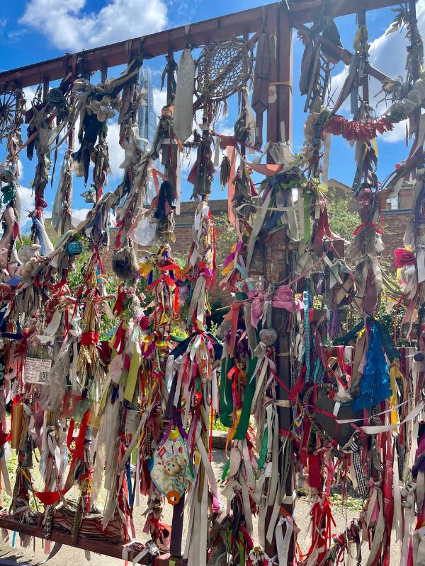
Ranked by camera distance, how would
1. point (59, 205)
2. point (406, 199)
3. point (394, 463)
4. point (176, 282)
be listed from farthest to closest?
point (406, 199)
point (59, 205)
point (176, 282)
point (394, 463)

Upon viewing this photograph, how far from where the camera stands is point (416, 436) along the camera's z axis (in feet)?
5.47

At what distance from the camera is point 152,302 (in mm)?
2137

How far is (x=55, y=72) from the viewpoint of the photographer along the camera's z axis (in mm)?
2527

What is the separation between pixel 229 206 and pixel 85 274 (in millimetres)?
782

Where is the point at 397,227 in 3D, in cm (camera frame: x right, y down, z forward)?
(375, -113, 990)

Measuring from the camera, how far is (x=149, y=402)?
2025 millimetres

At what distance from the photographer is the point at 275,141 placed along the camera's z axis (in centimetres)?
185

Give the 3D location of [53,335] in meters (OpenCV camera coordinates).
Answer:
(-0.74, 0.24, 2.27)

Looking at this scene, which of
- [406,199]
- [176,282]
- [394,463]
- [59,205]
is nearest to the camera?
[394,463]

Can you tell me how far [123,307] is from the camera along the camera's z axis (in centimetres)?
211

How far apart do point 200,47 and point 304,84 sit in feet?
1.81

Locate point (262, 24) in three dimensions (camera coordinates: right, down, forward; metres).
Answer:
(0.20, -1.02, 1.92)

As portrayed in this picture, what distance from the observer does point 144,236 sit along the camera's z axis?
2.06 metres

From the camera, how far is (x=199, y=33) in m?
2.08

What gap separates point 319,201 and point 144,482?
1390 mm

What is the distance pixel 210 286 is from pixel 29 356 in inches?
39.7

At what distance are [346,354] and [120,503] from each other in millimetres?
1173

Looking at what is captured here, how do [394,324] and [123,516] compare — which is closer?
[394,324]

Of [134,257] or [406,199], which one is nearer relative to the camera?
[134,257]

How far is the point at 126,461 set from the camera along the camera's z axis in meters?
2.06

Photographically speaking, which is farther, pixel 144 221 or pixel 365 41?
pixel 144 221

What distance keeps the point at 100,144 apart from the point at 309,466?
1.69 meters
